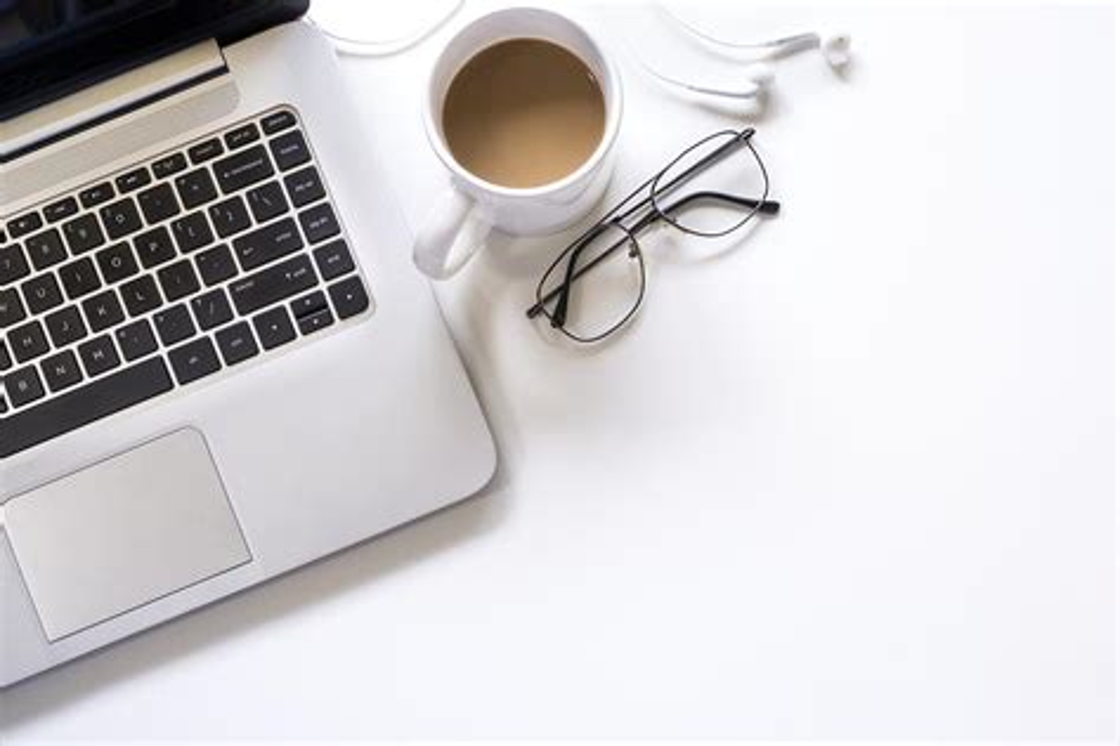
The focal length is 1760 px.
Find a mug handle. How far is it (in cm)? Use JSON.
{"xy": [450, 234], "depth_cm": 75.7}
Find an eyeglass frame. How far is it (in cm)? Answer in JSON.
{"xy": [648, 223], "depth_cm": 83.3}
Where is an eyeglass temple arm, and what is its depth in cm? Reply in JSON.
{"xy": [636, 230], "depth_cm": 83.2}
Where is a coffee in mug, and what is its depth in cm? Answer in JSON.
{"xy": [523, 114], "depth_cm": 79.0}
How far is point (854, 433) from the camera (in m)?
0.82
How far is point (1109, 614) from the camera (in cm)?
81.3
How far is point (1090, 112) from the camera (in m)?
0.83
